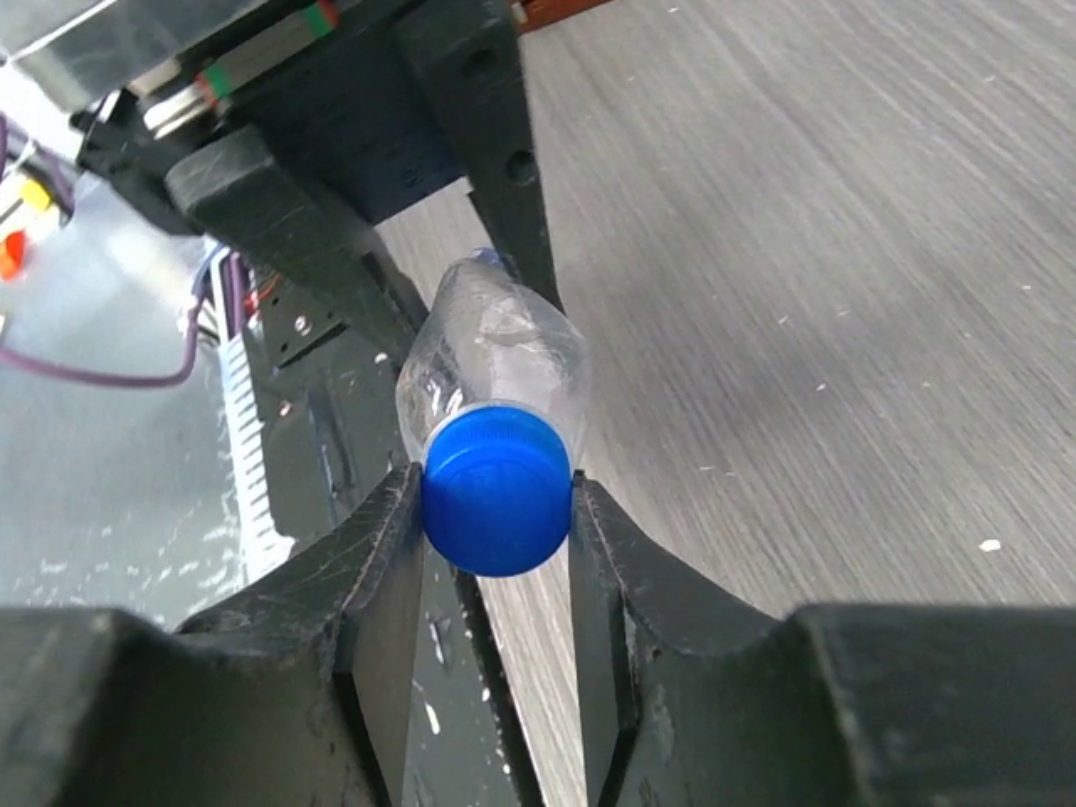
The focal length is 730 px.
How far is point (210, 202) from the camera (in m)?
0.14
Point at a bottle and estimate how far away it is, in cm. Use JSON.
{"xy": [495, 377], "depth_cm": 16.2}
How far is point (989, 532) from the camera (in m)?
0.24
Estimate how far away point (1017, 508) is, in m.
0.24
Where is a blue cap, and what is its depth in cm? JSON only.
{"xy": [500, 466], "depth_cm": 13.4}
